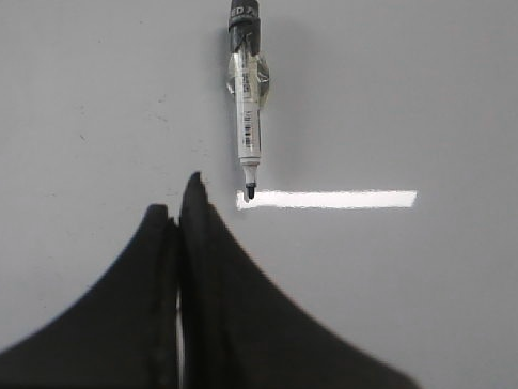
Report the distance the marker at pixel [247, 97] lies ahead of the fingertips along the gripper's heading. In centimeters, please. 23.0 centimeters
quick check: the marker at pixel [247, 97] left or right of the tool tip right
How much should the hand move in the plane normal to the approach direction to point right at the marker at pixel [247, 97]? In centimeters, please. right 4.5 centimeters and down 3.3 centimeters
